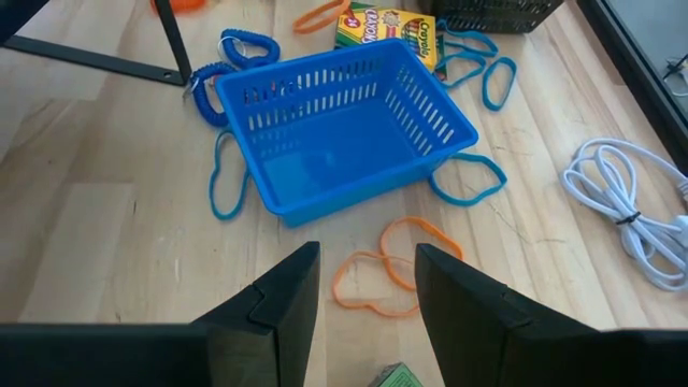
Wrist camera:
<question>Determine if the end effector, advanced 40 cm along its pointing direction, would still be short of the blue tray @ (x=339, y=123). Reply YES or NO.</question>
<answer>NO</answer>
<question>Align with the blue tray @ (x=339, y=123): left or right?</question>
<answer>left</answer>
